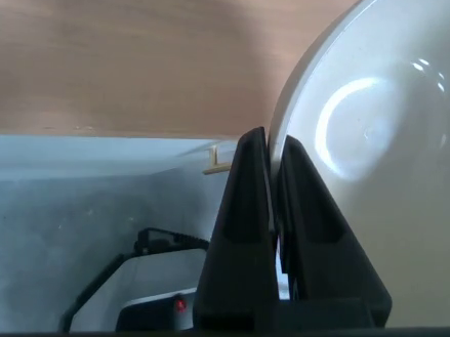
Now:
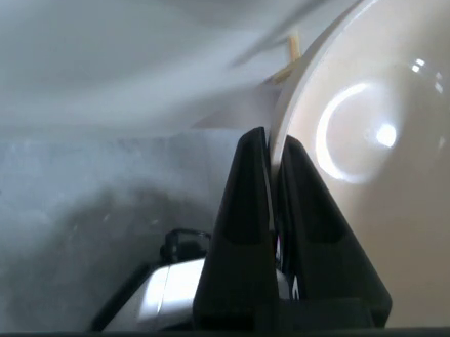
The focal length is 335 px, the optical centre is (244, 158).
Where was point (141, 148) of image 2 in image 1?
[127, 177]
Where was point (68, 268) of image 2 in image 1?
[59, 281]
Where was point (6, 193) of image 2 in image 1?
[9, 217]
